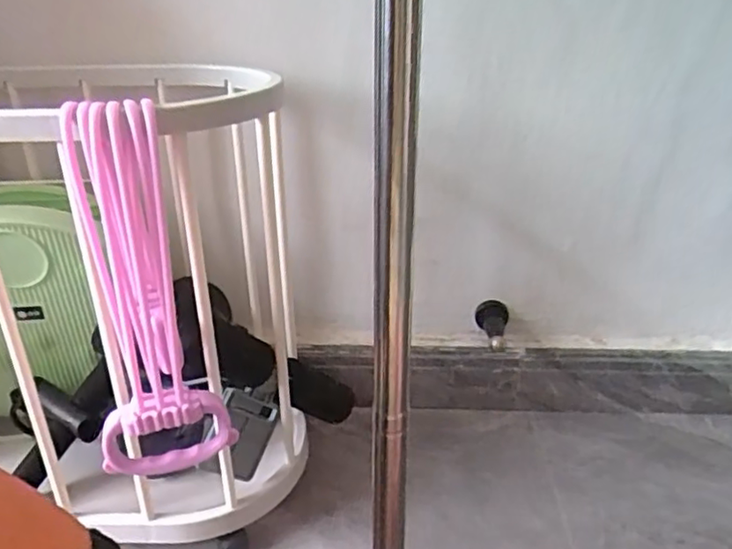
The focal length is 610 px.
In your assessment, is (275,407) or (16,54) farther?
(16,54)

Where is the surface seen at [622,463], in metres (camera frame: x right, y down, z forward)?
(0.324, 0.239, 0.784)

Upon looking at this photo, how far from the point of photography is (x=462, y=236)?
77.5 cm

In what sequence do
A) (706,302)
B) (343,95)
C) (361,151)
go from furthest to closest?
(706,302)
(361,151)
(343,95)

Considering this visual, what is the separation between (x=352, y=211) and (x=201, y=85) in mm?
235

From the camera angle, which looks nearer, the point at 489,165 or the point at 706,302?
the point at 489,165

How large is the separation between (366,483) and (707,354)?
505mm

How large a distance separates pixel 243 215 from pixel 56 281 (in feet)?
0.696

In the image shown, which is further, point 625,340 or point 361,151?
point 625,340

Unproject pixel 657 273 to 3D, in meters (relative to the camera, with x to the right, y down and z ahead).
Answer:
(0.383, -0.002, 0.813)

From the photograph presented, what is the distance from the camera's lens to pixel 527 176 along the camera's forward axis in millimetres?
729

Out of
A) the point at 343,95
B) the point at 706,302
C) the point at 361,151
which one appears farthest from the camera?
the point at 706,302

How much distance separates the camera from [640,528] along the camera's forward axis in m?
0.690

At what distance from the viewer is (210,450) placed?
538 mm

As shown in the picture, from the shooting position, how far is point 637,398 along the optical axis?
872mm

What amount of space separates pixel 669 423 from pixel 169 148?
760mm

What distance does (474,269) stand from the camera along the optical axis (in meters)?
0.799

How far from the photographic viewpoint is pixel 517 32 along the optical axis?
60.8 cm

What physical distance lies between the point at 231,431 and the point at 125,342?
12.1 cm

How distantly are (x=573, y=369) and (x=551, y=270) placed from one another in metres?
0.150

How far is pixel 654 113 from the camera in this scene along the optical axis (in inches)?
28.09

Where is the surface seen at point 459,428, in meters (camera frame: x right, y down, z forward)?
(0.127, 0.209, 0.839)

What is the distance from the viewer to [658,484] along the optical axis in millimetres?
749
